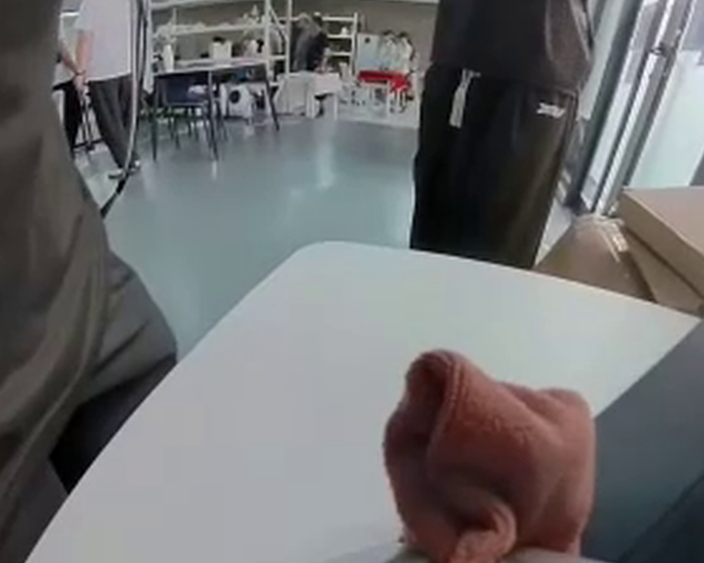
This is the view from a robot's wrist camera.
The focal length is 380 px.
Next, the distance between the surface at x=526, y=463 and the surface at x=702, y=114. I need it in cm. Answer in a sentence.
The distance of the surface at x=526, y=463 from the surface at x=702, y=114 is about 171.7 cm.
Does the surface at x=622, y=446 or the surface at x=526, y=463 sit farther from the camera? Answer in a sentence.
Seen from the camera, of the surface at x=622, y=446 and the surface at x=526, y=463 the further one is the surface at x=622, y=446.
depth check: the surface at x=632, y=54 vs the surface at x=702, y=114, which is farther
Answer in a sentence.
Ranking the surface at x=632, y=54 and the surface at x=702, y=114 by depth, the farther comes out as the surface at x=632, y=54.
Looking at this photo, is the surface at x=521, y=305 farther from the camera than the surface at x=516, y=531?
Yes
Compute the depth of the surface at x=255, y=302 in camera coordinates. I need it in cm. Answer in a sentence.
The surface at x=255, y=302 lies at roughly 29.6 cm from the camera.
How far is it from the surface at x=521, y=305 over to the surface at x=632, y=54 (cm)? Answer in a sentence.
The surface at x=632, y=54 lies at a distance from the surface at x=521, y=305 of about 249.9 cm.
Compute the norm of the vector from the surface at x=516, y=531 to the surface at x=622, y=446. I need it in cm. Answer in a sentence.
The surface at x=516, y=531 and the surface at x=622, y=446 sit about 6.4 cm from each other.
